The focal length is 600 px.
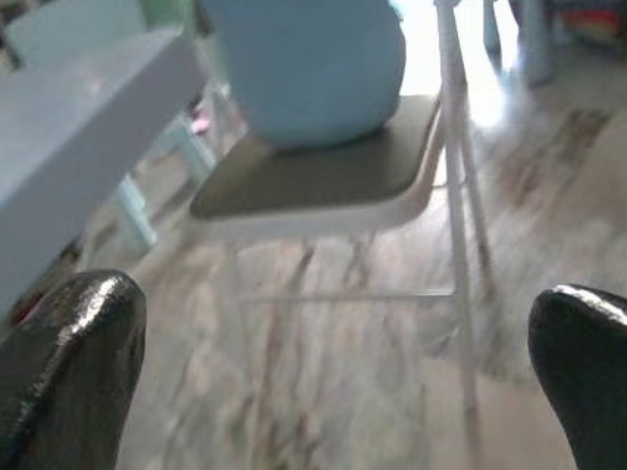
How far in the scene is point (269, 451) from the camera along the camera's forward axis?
1016mm

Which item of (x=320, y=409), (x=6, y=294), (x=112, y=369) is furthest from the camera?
(x=320, y=409)

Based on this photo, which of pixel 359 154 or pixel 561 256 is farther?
pixel 561 256

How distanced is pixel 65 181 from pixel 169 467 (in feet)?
2.759

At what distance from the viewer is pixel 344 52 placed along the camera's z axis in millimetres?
875

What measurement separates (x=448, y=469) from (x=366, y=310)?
0.392 meters

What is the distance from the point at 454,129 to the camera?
2.984 ft

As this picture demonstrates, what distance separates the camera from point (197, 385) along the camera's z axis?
3.891 feet

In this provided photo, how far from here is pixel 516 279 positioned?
3.854ft

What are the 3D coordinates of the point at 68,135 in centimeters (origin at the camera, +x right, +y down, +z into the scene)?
(-14.6, -5.9, 35.6)

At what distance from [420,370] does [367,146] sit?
424mm

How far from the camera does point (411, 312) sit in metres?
1.186

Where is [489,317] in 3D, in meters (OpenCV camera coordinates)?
(0.330, 0.156, 1.117)

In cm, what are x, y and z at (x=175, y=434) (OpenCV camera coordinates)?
(-25.9, 37.6, 110.6)

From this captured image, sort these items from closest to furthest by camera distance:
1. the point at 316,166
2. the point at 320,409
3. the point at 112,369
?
the point at 112,369 < the point at 316,166 < the point at 320,409

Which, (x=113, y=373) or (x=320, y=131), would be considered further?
(x=320, y=131)

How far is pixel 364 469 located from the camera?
0.941 metres

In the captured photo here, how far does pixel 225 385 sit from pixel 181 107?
832 millimetres

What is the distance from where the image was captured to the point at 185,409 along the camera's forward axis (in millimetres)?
1146

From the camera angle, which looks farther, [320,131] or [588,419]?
[320,131]

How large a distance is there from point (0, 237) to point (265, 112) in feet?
2.129

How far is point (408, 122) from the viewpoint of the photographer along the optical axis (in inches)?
36.71

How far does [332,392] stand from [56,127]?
2.666 feet
